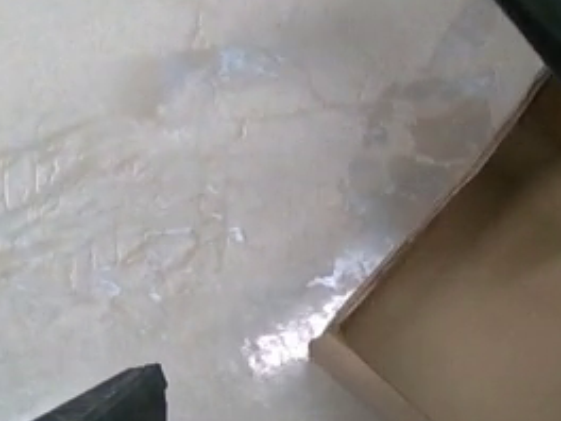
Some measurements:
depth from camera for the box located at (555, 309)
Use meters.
0.253 m.
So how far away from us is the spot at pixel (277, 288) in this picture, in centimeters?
25.7 cm.
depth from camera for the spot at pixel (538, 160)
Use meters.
0.267 m.
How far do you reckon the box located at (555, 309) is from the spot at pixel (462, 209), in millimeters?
44 mm.
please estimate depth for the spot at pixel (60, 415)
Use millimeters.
123 mm.
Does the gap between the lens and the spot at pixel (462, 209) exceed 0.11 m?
Yes.
